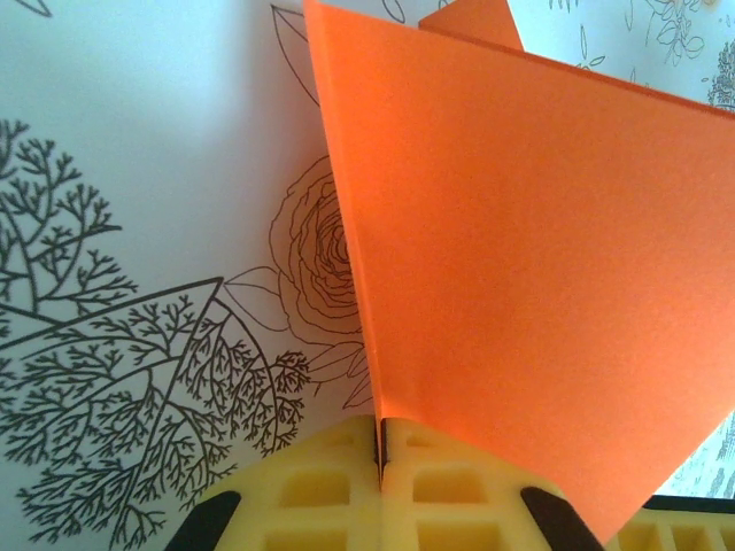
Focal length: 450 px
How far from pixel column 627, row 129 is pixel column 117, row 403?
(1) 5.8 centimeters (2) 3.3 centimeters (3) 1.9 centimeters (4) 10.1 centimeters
4
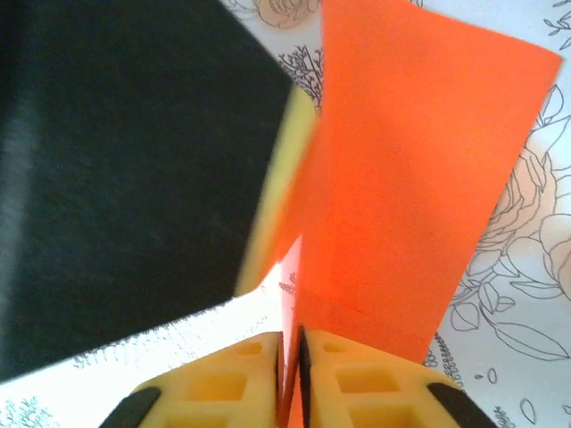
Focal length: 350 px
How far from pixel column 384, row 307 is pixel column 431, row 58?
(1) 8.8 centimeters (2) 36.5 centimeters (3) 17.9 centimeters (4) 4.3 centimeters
1
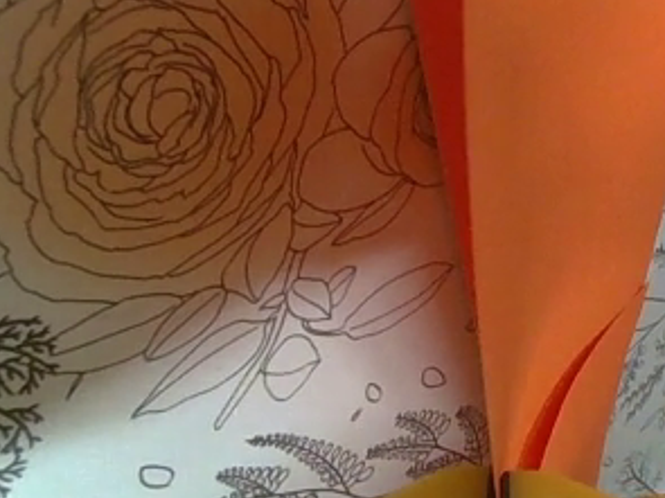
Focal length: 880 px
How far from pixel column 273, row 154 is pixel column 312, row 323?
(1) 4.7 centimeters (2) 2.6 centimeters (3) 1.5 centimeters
2
